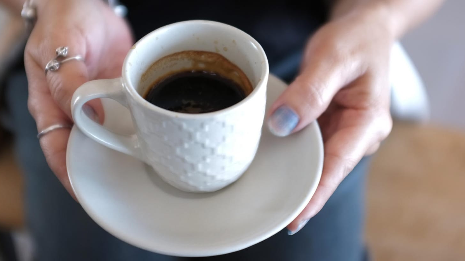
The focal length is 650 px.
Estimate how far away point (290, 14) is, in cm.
46.7
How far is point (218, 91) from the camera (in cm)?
35.3
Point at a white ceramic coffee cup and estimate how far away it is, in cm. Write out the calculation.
Pixel: (184, 133)
Opposite edges: (71, 111), (263, 108)
Size in pixels = sqrt((263 - 71)**2 + (111 - 108)**2) = 192 px
Real size ~ 9.4 cm
Depth = focal length * real size / size in pixels = 650 * 9.4 / 192 = 31.8 cm
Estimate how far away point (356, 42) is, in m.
0.370
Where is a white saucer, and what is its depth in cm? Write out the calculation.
Pixel: (188, 212)
Opposite edges: (77, 195), (316, 187)
Size in pixels = sqrt((316 - 77)**2 + (195 - 187)**2) = 239 px
Real size ~ 12.2 cm
Depth = focal length * real size / size in pixels = 650 * 12.2 / 239 = 33.2 cm
